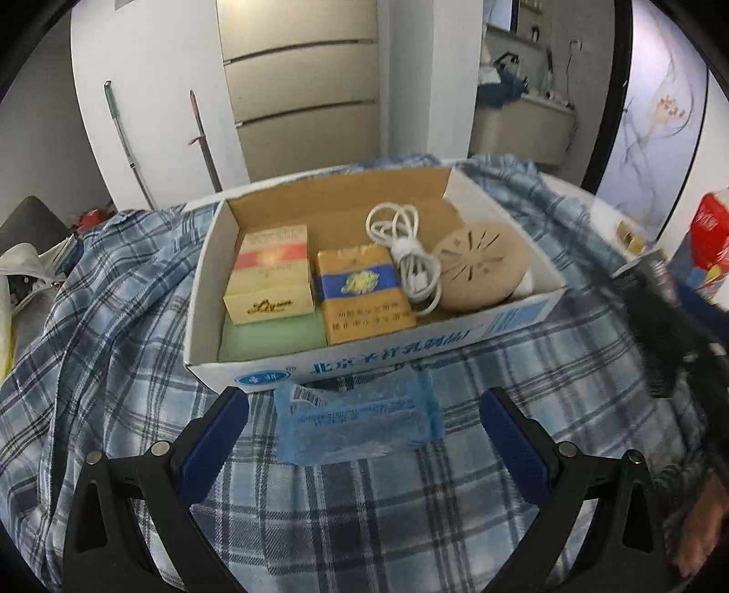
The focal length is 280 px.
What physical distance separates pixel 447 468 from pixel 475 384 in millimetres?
55

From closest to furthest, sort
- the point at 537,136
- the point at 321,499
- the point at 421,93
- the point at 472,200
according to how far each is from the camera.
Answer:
1. the point at 321,499
2. the point at 472,200
3. the point at 421,93
4. the point at 537,136

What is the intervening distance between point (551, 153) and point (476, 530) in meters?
1.87

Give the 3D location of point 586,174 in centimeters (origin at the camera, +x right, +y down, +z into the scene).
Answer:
(149.0, -89.1, 127.3)

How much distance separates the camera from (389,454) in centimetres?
13.4

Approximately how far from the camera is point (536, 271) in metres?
0.18

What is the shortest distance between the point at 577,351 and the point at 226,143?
5.194ft

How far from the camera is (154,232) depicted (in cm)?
27.0

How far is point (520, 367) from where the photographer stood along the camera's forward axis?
0.16 meters

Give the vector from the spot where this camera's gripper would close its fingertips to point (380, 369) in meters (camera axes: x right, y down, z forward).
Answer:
(0.010, 0.002, 0.035)

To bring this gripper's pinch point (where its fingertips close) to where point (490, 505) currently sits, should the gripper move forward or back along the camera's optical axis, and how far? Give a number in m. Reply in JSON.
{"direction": "back", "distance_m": 0.020}

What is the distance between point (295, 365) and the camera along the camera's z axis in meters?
0.14

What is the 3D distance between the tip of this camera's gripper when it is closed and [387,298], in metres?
0.06

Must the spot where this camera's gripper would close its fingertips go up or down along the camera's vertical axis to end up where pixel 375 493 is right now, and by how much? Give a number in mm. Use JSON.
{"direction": "down", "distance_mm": 60}

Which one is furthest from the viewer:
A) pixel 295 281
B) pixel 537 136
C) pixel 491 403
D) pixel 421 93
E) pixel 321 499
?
pixel 537 136

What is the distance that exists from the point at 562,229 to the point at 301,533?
0.33 m

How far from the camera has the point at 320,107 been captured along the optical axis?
0.79 metres

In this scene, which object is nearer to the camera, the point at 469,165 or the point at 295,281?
the point at 295,281

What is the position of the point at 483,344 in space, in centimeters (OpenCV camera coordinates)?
(7.9, 2.4, 17.4)

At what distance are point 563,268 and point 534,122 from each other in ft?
4.65

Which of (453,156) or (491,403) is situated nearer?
(491,403)

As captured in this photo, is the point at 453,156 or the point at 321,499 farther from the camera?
the point at 453,156

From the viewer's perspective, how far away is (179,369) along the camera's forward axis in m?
0.17

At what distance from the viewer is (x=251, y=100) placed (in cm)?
68.8

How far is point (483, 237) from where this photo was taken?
0.19 meters

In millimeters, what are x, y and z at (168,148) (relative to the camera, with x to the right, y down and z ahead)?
(-1025, -833, 1016)

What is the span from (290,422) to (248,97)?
3.276 feet
